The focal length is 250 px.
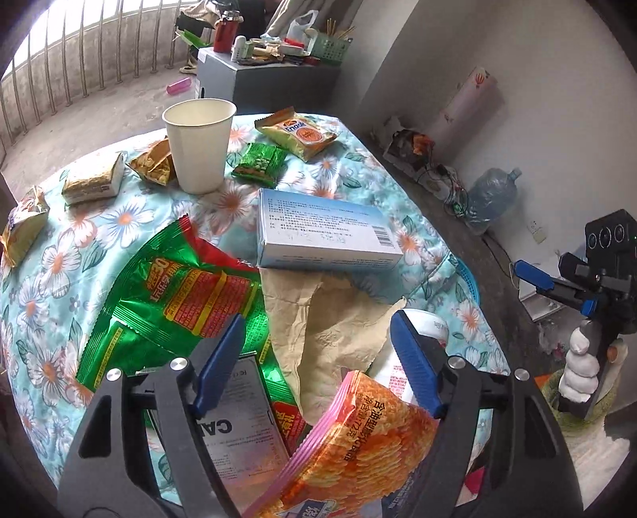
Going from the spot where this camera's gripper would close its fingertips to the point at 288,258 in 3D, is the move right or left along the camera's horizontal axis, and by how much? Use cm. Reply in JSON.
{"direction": "left", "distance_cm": 2.4}

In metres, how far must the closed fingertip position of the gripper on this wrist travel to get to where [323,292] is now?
0.065

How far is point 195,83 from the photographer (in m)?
1.177

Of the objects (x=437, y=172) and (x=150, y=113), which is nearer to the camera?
(x=150, y=113)

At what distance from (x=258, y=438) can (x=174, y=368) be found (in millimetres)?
86

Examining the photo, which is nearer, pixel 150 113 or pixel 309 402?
pixel 309 402

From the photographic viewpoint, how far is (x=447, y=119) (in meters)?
1.114

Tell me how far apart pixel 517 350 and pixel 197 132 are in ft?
5.329

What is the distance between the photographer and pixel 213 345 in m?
0.081

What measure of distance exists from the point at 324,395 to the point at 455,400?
4.92 inches

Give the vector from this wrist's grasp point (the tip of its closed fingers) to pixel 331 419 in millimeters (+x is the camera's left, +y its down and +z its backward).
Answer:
(-6, 56, 18)

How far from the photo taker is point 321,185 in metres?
0.274

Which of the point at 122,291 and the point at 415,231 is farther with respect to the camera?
the point at 415,231

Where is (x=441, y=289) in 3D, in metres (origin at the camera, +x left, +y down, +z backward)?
(-0.154, 0.045, -0.283)

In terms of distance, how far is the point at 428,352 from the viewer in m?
0.079

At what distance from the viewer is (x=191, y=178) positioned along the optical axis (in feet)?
0.674

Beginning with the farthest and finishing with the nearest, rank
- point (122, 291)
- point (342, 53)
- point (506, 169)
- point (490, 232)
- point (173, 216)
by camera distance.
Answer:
point (490, 232) → point (506, 169) → point (342, 53) → point (173, 216) → point (122, 291)

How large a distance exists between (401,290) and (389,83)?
1.268m

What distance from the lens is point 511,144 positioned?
1.052m

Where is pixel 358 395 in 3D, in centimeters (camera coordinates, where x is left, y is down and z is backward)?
(-2.1, 8.0, -12.1)

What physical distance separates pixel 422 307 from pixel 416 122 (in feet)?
5.174

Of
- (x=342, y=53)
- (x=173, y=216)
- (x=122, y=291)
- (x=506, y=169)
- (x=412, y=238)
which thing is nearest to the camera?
(x=122, y=291)

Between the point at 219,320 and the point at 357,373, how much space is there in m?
0.106

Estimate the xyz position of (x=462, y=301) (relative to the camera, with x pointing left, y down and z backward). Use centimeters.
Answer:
(-19.3, 6.5, -28.9)

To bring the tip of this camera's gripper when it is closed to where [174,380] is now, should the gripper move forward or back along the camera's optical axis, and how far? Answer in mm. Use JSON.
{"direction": "back", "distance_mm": 71}

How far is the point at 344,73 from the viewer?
1.027 m

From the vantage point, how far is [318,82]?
2.984 feet
